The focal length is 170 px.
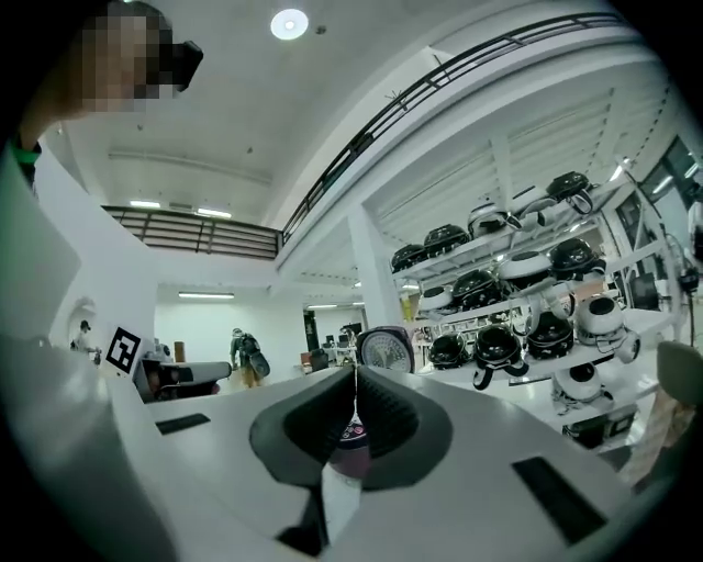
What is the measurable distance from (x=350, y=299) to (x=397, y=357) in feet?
20.18

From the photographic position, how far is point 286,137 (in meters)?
3.26

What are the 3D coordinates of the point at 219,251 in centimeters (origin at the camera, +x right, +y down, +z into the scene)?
(-275.5, -65.2, 279.6)

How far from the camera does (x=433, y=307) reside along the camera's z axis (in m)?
1.16

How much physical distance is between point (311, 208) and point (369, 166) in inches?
69.26

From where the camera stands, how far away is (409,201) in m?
2.04

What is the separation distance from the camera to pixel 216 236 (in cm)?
282.3

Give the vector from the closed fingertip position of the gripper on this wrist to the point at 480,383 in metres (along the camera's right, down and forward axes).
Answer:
(0.759, 0.546, 0.663)

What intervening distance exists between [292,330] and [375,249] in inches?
162.52

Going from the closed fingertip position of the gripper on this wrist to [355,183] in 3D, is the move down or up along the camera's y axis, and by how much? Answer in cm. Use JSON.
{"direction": "up", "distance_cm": 114.5}

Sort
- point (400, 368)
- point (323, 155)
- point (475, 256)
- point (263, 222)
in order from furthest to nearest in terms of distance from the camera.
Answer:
point (263, 222) > point (323, 155) > point (475, 256) > point (400, 368)

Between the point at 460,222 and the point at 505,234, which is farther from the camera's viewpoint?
the point at 460,222

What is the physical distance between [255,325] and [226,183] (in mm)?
4545

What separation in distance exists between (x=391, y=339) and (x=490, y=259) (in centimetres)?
137.6

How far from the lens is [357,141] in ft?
6.60

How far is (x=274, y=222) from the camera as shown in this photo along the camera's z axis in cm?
489.1

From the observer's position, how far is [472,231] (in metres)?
1.01

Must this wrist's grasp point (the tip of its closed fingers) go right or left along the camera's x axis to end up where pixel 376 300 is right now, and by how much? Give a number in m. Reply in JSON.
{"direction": "right", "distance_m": 0.184}

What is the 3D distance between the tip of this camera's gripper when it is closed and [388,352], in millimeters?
628

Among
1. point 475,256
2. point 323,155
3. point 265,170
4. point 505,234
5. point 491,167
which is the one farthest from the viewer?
point 265,170

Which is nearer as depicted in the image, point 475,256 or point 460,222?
point 475,256

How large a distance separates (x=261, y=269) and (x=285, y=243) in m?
0.91

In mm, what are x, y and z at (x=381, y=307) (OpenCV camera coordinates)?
(216, 195, 1334)

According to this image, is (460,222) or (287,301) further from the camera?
(287,301)

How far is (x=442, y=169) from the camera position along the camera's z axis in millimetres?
1533

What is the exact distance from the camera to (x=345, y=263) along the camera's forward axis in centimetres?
380.8

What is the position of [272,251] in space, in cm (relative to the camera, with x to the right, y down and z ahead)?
(-190.3, -74.5, 359.2)
